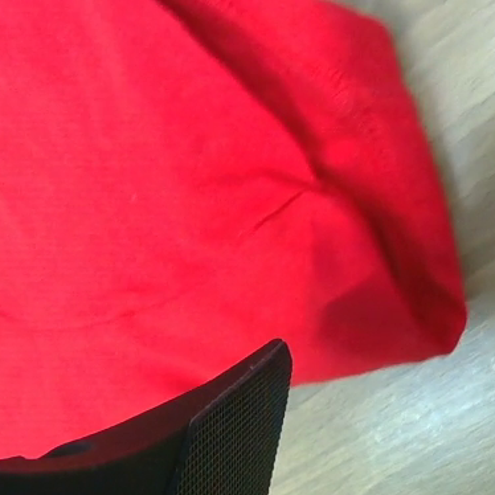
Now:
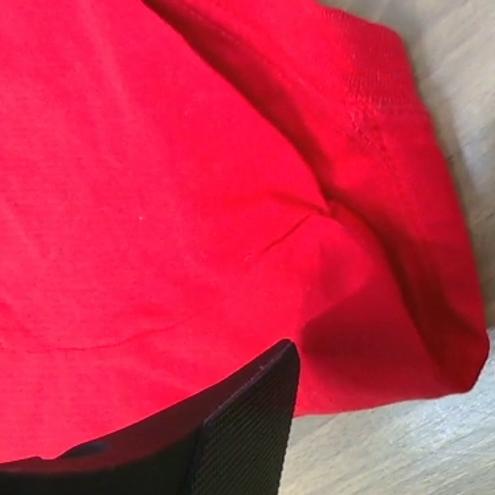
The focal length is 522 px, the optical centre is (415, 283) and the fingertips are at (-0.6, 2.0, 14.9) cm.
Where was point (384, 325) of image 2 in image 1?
[371, 296]
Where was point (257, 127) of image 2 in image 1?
[252, 110]
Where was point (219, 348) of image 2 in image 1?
[212, 322]
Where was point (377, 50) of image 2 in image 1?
[367, 40]
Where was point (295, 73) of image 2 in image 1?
[290, 60]
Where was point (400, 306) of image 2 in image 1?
[386, 278]
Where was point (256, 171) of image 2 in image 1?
[249, 151]
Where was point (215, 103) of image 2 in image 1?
[210, 87]
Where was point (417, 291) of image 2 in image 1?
[402, 265]
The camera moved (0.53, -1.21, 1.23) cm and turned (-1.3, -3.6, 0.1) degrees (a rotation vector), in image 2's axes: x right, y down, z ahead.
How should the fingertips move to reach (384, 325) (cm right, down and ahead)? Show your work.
Match in image 1: (371, 296)
Lens distortion: small
With the camera's turn undone = (371, 296) rotated by (1.3, 3.6, -0.1) degrees = (404, 284)
Disparity in y = 284 - 325 = -41 px
Pixels from centre = 284 - 283 = 1 px
Depth = (focal length * move down - pixels from centre * move ahead) / disparity = (522 * (-1.21) - 1 * 1.23) / (-41) = (-631.62 - 1.23) / (-41) = -632.85 / (-41) = 15.4 cm
Right of the camera = (x - centre x) * depth / focal length = (384 - 415) * 15.4 / 522 = -0.9 cm
Down from the camera = (y - centre y) * depth / focal length = (325 - 283) * 15.4 / 522 = 1.2 cm
From the fingertips = (right, down, depth) - fingertips = (-0.9, 1.2, 15.4) - (-0.6, 2.0, 14.9) = (-0.3, -0.8, 0.5) cm
Would closing now pinch that exact spot? maybe
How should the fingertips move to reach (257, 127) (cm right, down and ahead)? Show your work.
Match in image 1: (252, 110)
Lens distortion: small
With the camera's turn undone = (252, 110) rotated by (1.3, 3.6, -0.1) degrees = (286, 100)
Disparity in x = 286 - 257 = 29 px
Pixels from centre = 286 - 415 = -129 px
Depth = (focal length * move right - pixels from centre * move ahead) / disparity = (522 * 0.53 - (-129) * 1.23) / 29 = (276.66 - (-158.67)) / 29 = 435.33 / 29 = 15.0 cm
Right of the camera = (x - centre x) * depth / focal length = (257 - 415) * 15.0 / 522 = -4.5 cm
Down from the camera = (y - centre y) * depth / focal length = (127 - 283) * 15.0 / 522 = -4.5 cm
From the fingertips = (right, down, depth) - fingertips = (-4.5, -4.5, 15.0) - (-0.6, 2.0, 14.9) = (-3.9, -6.5, 0.1) cm
Would closing now pinch that exact spot? no
